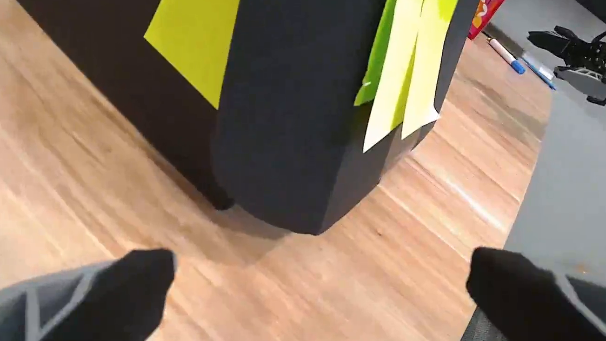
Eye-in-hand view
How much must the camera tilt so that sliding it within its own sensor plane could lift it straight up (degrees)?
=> 35°
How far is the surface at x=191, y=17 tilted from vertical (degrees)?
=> 2°
